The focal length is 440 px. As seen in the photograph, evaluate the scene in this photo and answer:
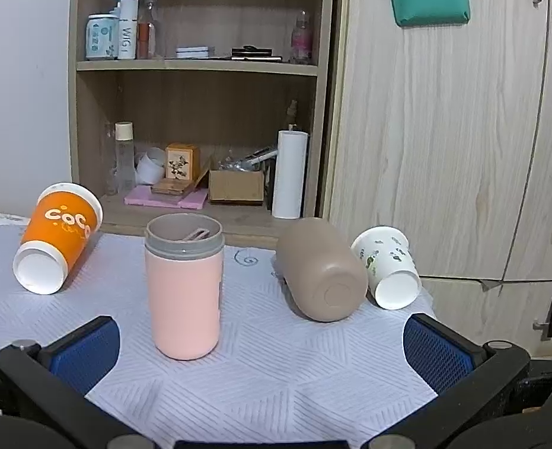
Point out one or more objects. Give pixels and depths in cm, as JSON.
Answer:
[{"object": "shelf", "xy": [200, 64], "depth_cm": 75.2}, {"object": "brown bottle", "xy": [321, 268], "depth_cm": 40.5}, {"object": "pink tumbler", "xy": [184, 295], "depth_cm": 32.4}]

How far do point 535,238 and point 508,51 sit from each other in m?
0.374

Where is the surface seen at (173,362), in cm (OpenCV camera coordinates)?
(-8.5, 11.6, 35.1)

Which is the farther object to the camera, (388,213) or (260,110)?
(260,110)

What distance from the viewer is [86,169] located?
0.854 meters

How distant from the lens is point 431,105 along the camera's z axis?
2.296 ft

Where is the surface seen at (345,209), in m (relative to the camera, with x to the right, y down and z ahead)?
(0.122, -0.026, 0.772)

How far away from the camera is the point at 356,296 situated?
16.38 inches

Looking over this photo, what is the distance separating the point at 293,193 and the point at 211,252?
0.588 m

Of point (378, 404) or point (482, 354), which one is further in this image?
point (378, 404)

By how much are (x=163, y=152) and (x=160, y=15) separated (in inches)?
13.40

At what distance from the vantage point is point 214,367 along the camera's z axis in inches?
13.84

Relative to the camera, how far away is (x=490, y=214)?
768 millimetres

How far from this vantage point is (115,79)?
3.125 feet

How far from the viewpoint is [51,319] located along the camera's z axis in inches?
14.96

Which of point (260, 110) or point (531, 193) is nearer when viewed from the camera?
point (531, 193)

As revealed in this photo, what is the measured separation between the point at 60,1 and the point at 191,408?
1159 millimetres

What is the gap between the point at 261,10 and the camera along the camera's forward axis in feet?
3.122
